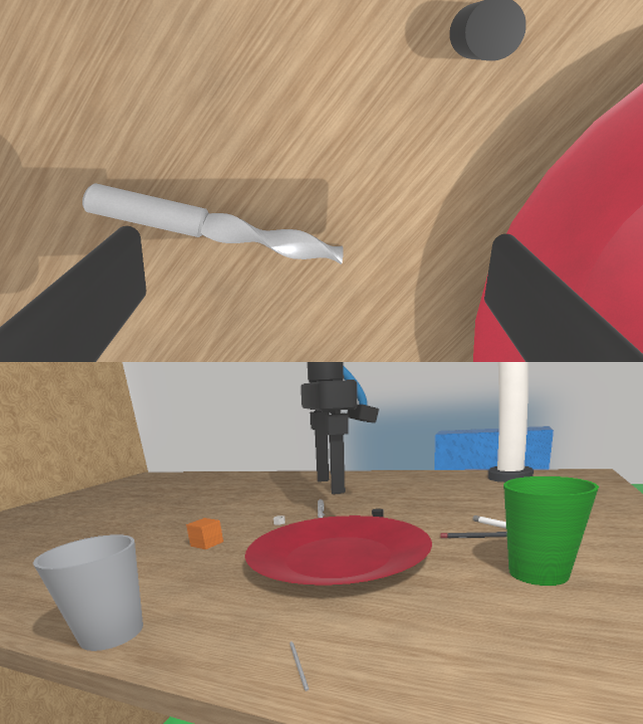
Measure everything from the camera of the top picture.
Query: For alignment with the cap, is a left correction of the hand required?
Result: No.
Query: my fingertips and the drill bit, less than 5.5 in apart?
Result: Yes.
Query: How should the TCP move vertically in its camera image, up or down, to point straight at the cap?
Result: Up.
